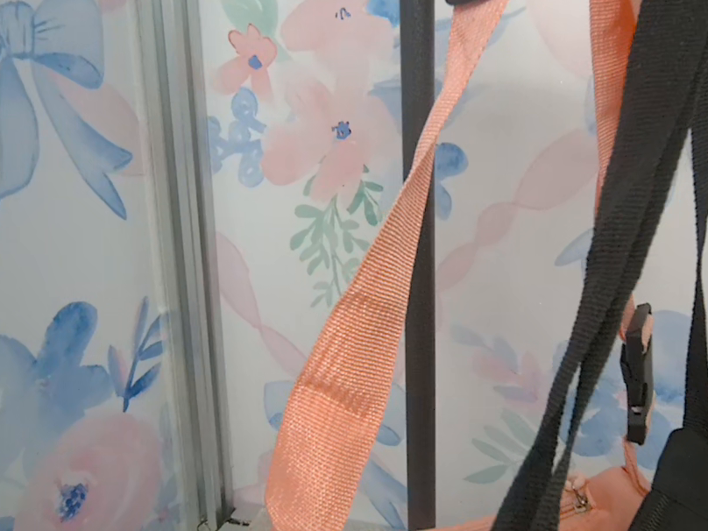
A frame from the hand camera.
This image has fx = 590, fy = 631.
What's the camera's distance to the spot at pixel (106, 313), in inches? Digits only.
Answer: 19.2
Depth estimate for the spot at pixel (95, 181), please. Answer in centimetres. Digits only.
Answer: 46.9
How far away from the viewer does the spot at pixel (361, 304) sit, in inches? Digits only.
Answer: 8.0
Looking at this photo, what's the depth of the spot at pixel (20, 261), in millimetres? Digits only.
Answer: 416
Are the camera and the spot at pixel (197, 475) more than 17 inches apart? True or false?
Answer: True
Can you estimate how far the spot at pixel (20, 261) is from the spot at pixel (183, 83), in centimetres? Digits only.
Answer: 17.7
